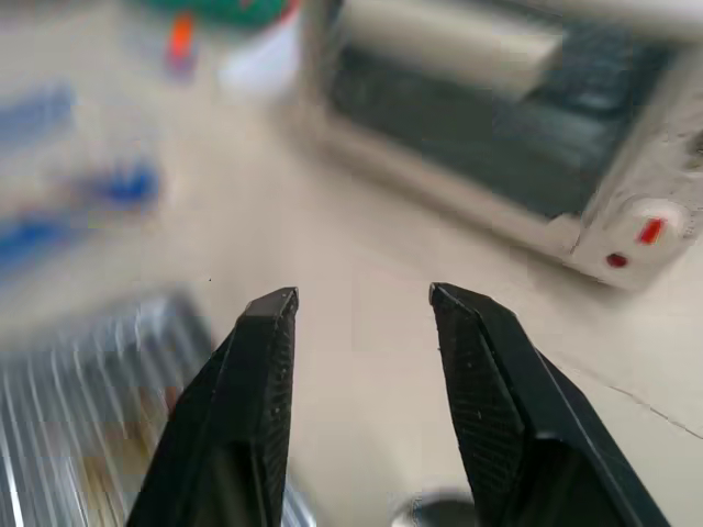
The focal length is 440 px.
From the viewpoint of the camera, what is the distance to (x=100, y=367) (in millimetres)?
270

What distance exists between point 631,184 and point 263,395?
0.936 ft

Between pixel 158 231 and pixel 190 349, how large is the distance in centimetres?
12.3

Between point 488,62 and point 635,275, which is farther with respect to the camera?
point 635,275

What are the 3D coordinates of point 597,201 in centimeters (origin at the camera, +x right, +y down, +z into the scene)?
(16.7, -4.1, 28.7)

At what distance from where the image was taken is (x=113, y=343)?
0.28m

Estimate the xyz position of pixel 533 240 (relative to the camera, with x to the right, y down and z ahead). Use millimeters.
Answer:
(142, -17, 331)

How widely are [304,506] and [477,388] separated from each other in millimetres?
187

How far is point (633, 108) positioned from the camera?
0.25 metres

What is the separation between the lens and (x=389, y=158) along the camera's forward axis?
37.0 cm

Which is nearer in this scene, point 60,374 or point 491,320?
point 491,320

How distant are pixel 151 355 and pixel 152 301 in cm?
4.5

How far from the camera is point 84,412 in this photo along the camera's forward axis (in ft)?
0.83

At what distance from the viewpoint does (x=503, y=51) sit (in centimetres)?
22.9

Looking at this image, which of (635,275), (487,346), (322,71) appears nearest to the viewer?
(487,346)

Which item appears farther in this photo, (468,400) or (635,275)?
(635,275)

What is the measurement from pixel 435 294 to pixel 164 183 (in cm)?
35.5

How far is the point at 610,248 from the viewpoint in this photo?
293 millimetres

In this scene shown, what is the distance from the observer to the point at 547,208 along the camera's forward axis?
1.025ft

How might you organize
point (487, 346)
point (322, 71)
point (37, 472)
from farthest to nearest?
point (322, 71)
point (37, 472)
point (487, 346)

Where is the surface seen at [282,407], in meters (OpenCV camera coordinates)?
(-0.011, 0.024, 0.073)

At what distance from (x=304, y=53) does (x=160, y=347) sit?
0.839 ft

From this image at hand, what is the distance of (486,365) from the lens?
0.223 ft
